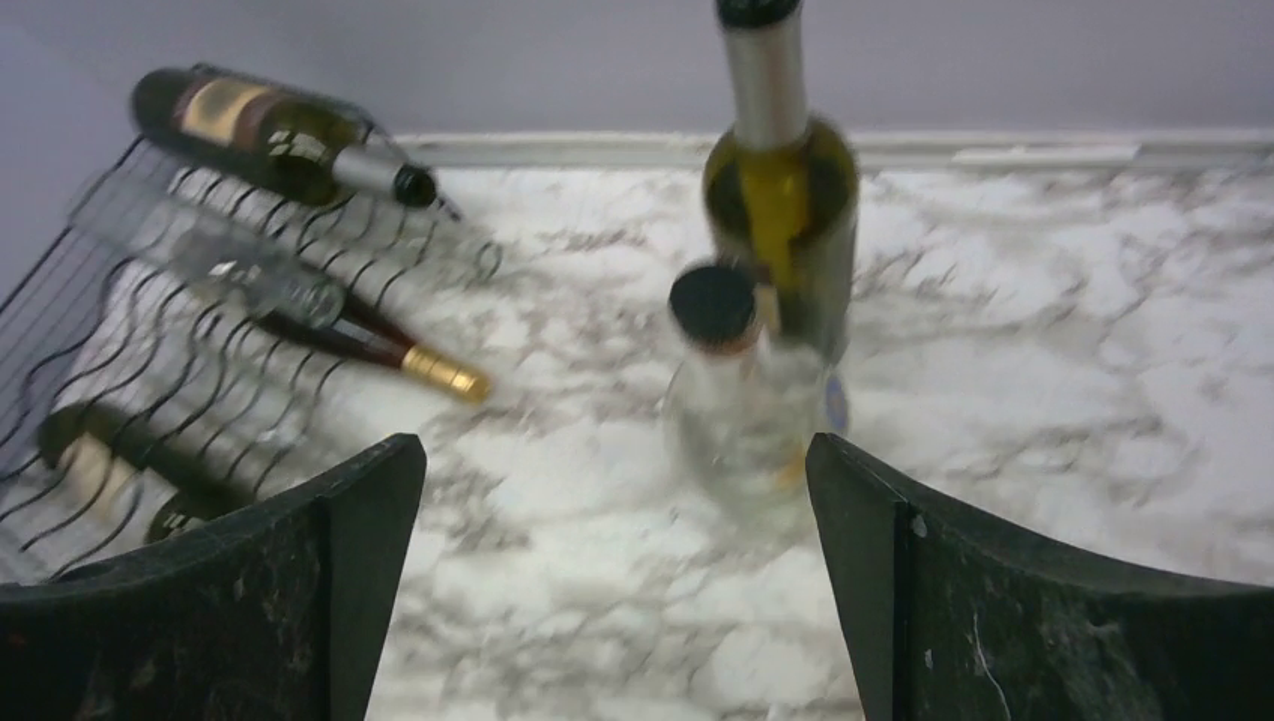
- In a horizontally flipped copy of this photo, which side would the dark cap near (709, 296) be on compared with the gold cap near (427, 364), right or left?
- Left.
- Suppose a camera move to centre the green wine bottle near (263, 134) is too small. Which side of centre will the green wine bottle near (263, 134) still be on, left or right?
- Left.
- Someone ordered these by distance from the lens, farthest first: the gold cap near (427, 364), then the dark cap near (709, 296). Is that correct or wrong?
- Correct.
- If the dark cap near (709, 296) tows the green wine bottle near (263, 134) behind it, which way is the pair heading in the image, right or left?
- Right.
- Should the photographer's focus distance for the gold cap near (427, 364) be set nearer or farther compared with that for the dark cap near (709, 296)?
- Farther.
